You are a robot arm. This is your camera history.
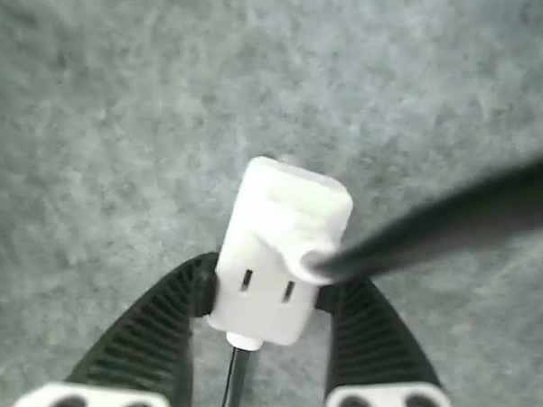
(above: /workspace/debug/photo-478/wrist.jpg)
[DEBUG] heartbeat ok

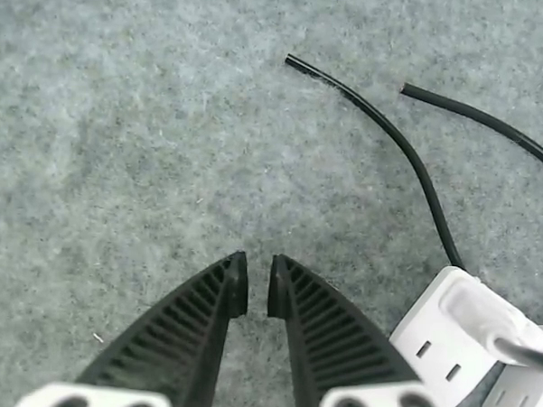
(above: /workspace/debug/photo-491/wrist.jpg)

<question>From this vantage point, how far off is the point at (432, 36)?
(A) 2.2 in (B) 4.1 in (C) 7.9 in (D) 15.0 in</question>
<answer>C</answer>
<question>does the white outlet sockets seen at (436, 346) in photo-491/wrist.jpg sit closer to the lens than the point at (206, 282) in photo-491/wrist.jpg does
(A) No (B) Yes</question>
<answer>A</answer>
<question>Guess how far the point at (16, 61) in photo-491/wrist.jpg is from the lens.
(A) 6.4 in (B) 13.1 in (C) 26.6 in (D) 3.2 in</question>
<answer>A</answer>
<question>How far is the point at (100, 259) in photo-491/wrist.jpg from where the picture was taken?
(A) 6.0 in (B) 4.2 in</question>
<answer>A</answer>
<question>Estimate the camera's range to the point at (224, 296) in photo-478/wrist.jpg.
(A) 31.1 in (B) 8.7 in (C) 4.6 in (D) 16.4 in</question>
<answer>C</answer>
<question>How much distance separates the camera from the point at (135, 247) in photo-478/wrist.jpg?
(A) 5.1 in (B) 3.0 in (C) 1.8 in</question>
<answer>A</answer>
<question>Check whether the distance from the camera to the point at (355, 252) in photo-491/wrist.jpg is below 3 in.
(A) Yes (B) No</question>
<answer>B</answer>
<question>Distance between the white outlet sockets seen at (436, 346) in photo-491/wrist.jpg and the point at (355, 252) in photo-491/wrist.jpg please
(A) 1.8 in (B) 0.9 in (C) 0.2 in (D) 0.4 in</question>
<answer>A</answer>
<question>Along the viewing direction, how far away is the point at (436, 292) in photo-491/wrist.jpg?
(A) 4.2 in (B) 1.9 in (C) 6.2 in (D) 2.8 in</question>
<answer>C</answer>
